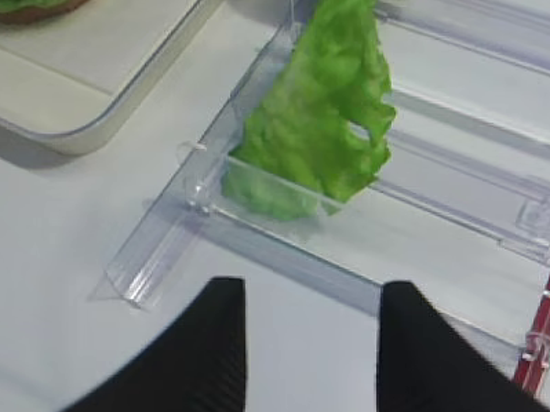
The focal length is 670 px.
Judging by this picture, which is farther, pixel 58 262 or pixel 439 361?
pixel 58 262

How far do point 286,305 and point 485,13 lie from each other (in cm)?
20.6

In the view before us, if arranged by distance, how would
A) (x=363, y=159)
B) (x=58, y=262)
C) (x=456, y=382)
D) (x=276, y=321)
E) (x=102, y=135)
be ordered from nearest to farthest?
(x=456, y=382) < (x=363, y=159) < (x=276, y=321) < (x=58, y=262) < (x=102, y=135)

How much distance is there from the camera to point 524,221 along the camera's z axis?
1.008 ft

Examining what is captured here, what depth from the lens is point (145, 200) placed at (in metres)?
0.332

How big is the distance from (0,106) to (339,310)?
211 millimetres

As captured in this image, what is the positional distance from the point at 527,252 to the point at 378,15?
0.163m

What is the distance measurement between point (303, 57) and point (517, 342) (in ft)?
0.489

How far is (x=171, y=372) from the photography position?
86mm

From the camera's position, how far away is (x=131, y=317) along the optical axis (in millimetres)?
303

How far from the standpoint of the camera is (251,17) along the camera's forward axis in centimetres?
38.8

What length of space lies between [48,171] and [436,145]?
0.638 feet

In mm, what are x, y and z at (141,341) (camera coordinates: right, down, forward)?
(-57, 58, 297)

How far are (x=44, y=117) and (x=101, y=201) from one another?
0.205ft

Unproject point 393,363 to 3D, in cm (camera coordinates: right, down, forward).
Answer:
(1.8, 2.4, 10.2)

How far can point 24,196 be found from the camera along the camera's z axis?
0.340m

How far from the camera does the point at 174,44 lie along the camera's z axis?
37.1cm

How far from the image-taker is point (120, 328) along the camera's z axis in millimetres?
301

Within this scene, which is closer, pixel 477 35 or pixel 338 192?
pixel 338 192

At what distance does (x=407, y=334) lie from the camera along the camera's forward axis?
9.5 cm

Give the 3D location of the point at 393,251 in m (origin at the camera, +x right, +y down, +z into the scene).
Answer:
(0.054, 0.021, 0.307)

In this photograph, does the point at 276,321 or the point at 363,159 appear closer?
the point at 363,159

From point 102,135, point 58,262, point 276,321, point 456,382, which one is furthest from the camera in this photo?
point 102,135
